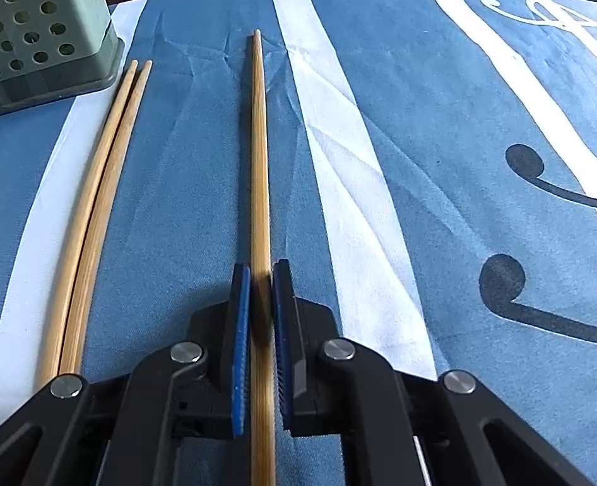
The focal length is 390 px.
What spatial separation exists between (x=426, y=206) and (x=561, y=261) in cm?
6.6

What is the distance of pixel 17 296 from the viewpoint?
0.131 m

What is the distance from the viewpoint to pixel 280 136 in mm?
177

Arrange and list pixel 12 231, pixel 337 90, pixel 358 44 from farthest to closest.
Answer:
pixel 358 44 → pixel 337 90 → pixel 12 231

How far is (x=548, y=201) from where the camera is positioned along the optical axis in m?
0.156

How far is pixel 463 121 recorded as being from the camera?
0.602 feet

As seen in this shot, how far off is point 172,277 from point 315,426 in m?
0.086

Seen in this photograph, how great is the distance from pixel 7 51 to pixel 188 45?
11.9 centimetres

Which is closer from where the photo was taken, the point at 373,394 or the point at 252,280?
the point at 373,394

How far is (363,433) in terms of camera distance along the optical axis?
63 mm

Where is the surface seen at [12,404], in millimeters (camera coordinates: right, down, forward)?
(-103, 67, 109)

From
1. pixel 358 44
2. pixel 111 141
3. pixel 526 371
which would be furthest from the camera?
pixel 358 44

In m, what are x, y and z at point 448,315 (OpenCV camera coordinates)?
(0.053, 0.027, 0.131)

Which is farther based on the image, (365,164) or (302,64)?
(302,64)

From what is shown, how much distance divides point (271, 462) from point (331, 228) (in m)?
0.088

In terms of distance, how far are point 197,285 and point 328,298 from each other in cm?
4.7

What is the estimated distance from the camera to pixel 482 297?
5.25 inches

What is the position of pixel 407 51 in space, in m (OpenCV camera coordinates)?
(0.072, -0.117, 0.217)

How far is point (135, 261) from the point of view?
0.468 feet

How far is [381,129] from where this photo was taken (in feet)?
0.588

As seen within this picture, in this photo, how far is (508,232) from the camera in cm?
14.7

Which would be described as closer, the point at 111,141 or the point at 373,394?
the point at 373,394

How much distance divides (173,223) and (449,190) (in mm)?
117
